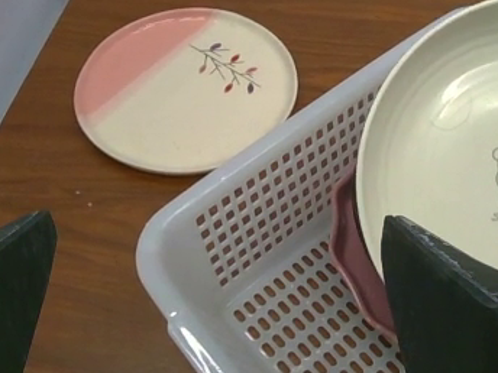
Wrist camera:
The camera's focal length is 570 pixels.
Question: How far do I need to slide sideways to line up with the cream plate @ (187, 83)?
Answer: left: 4.5 centimetres

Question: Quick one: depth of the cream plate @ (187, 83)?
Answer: 53.2 centimetres

